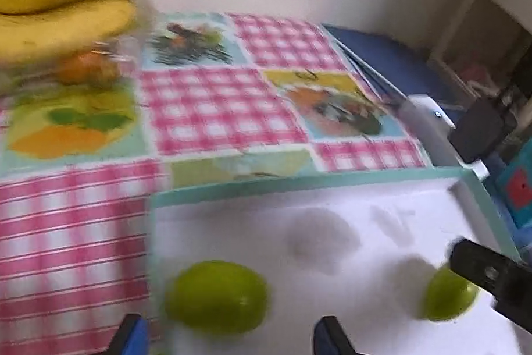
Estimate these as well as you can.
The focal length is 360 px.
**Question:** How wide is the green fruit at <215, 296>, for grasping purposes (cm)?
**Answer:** 4.9 centimeters

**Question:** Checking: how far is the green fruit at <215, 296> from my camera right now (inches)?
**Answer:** 6.5 inches

